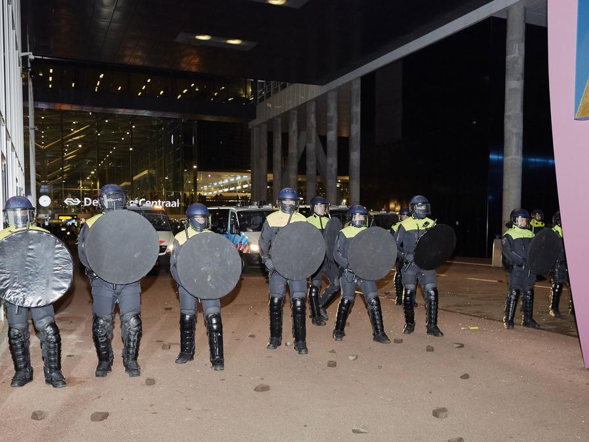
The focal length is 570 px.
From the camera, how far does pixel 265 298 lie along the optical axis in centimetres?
1028

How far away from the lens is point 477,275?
558 inches

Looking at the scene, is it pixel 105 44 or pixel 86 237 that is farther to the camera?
pixel 105 44

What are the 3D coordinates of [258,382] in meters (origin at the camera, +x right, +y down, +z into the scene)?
(-0.32, 1.45, 5.06)

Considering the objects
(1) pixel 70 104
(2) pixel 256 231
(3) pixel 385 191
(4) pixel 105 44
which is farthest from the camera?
(1) pixel 70 104

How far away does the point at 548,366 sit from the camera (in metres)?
5.57

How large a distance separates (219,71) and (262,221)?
1277 cm

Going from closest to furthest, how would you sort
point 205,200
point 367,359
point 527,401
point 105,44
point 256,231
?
point 527,401 → point 367,359 → point 256,231 → point 105,44 → point 205,200

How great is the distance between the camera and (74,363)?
5704 millimetres

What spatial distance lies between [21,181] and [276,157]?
66.5 ft

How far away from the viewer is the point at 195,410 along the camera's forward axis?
170 inches

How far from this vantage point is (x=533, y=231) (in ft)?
30.2

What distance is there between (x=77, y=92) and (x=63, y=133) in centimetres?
646

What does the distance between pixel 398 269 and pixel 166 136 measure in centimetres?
3392

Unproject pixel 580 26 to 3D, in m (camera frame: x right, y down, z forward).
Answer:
(2.55, -1.73, 5.04)

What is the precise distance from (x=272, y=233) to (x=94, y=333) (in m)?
2.15

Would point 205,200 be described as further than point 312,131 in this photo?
Yes

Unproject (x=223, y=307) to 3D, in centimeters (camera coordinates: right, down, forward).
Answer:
(-117, 141, 921)

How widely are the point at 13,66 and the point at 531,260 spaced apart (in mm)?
9971

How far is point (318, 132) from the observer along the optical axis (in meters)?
34.1

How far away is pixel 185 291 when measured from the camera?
553 cm

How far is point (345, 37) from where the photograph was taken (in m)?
19.5

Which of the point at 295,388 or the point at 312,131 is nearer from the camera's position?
the point at 295,388
